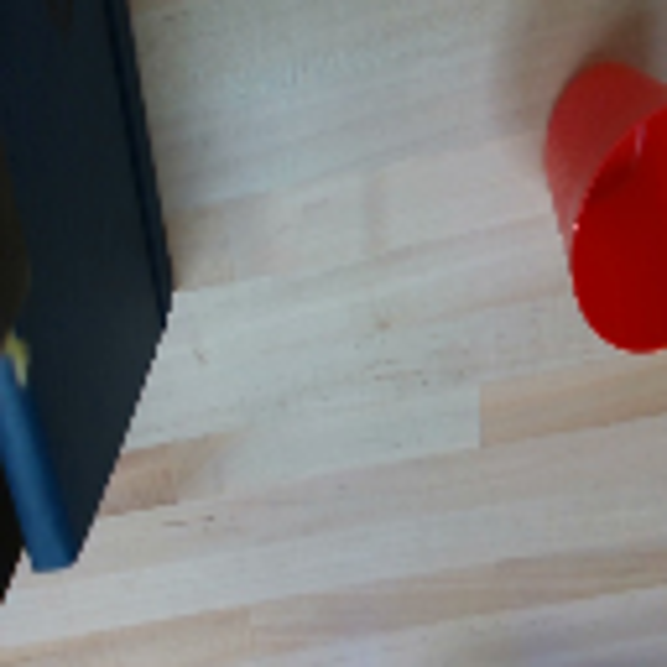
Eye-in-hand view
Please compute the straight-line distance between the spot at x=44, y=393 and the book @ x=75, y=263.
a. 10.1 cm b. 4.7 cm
b. 4.7 cm
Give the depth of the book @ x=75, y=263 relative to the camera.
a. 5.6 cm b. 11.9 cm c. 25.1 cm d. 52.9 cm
c. 25.1 cm
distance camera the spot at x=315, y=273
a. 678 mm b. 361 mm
b. 361 mm
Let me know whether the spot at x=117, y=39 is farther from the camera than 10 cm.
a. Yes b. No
a. Yes
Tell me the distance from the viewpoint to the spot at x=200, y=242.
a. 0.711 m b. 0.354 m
b. 0.354 m
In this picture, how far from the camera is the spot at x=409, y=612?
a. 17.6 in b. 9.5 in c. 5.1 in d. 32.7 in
a. 17.6 in
